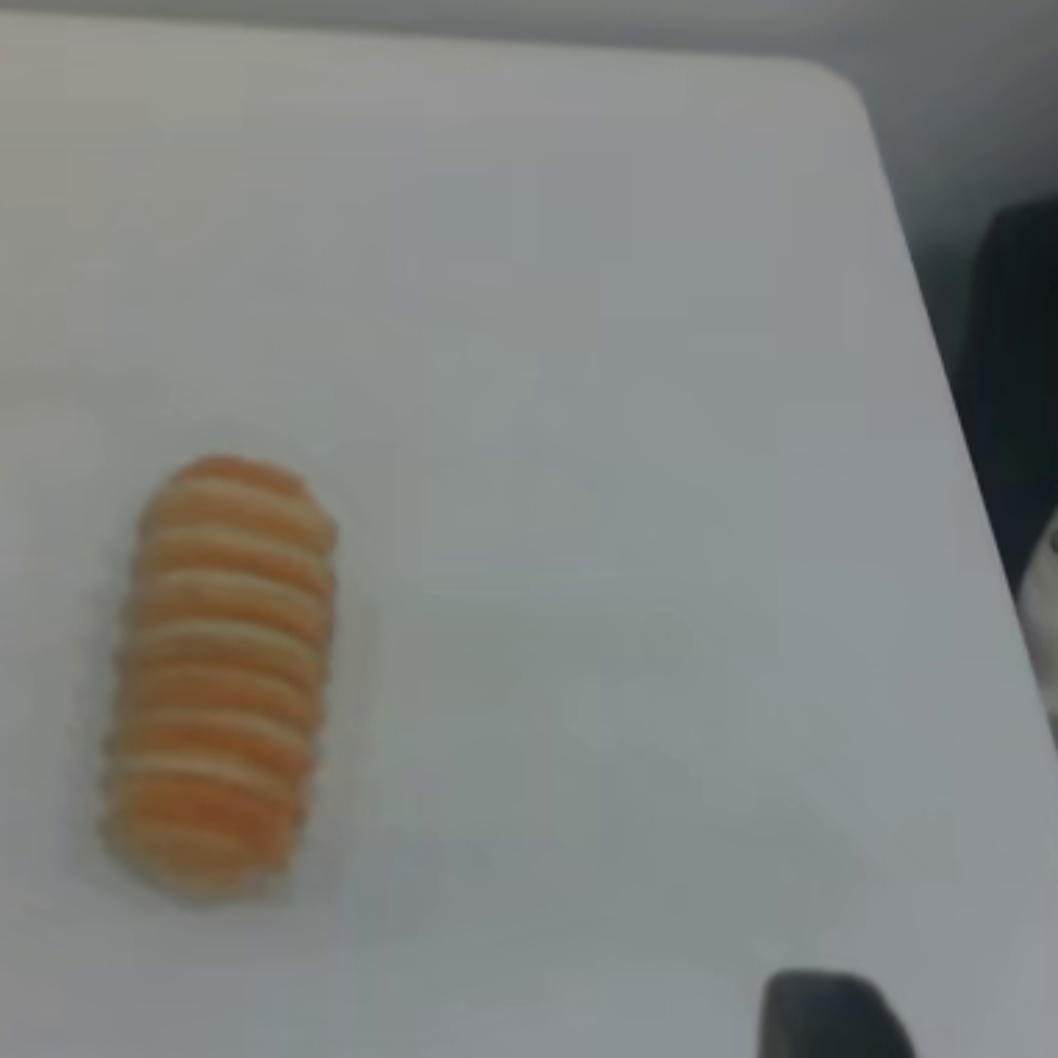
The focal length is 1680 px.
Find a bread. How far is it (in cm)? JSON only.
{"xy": [234, 578], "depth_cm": 51.1}
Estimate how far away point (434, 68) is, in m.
0.720
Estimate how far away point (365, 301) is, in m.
0.639
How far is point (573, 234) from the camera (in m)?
0.673
